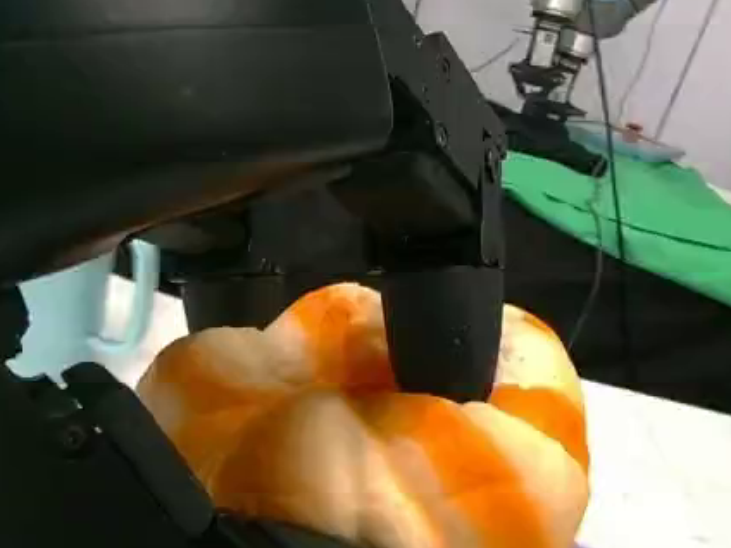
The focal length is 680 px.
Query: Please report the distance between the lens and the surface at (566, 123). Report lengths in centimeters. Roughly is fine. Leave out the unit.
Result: 124
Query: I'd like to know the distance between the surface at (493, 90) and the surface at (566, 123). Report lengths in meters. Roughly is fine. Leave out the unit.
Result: 0.66
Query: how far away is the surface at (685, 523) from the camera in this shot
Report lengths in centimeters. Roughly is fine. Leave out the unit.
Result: 38
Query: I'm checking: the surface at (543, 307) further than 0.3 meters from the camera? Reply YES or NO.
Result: YES
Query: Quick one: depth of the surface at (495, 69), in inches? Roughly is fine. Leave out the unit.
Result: 73
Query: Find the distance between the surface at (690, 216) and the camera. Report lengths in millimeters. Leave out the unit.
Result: 835
